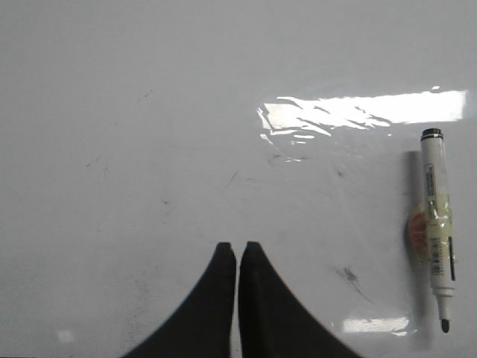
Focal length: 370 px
What is the real-world size of the marker at column 436, row 192 at its longest, in cm? Reply in plain English.

At its longest, the marker at column 436, row 192 measures roughly 14 cm.

